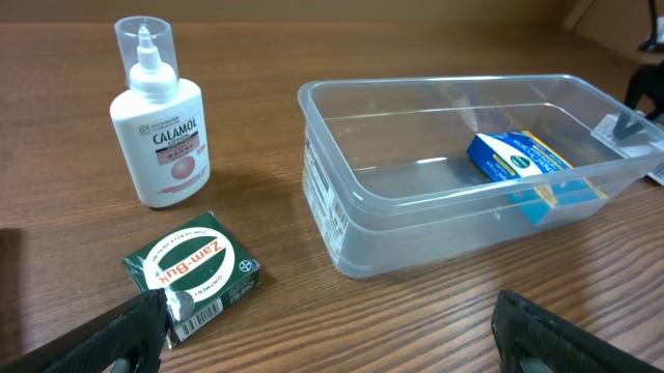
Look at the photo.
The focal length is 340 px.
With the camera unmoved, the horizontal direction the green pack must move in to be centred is right.
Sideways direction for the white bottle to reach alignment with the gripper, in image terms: right.
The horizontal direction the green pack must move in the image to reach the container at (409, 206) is right.
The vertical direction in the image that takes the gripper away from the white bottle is down.
